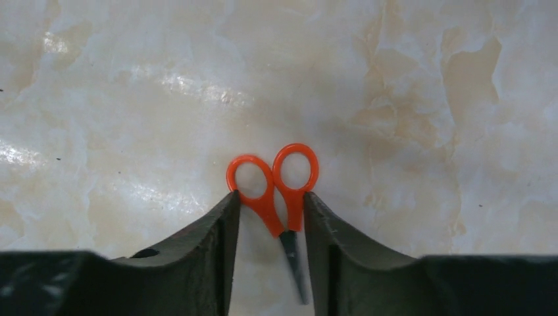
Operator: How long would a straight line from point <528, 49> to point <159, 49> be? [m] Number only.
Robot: 0.183
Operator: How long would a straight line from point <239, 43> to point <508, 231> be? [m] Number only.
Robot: 0.175
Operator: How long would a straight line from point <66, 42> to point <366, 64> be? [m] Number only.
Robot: 0.150
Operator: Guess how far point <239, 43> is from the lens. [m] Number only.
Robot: 0.140
